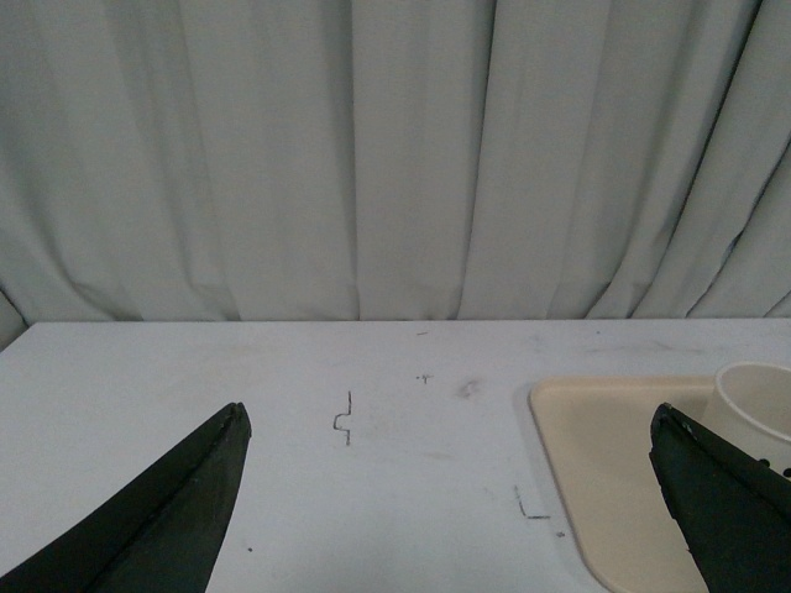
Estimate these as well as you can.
Input: What direction, left or right, puts the gripper in line with the mug seen at (754,395)?
Output: right
Input: What distance along the pointing axis separates the jaws from the mug seen at (754,395) in cm?
Output: about 22.7 cm
